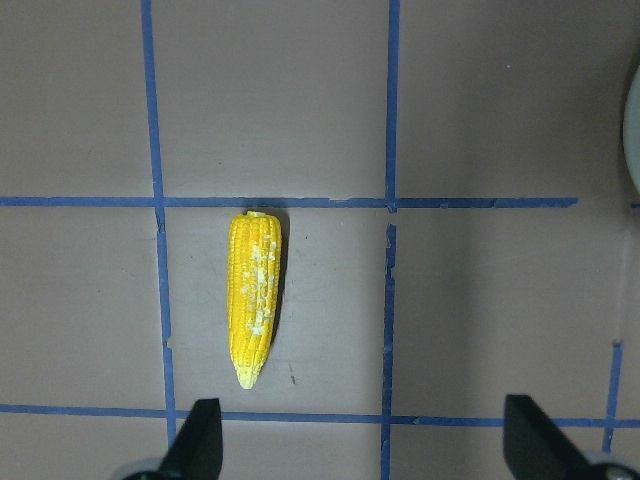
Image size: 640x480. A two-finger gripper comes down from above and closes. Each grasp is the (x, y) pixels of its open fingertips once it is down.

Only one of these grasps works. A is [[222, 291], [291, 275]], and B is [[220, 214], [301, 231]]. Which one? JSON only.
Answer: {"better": "A", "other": "off_balance"}

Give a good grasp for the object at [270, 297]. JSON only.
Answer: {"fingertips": [[221, 296], [287, 301]]}

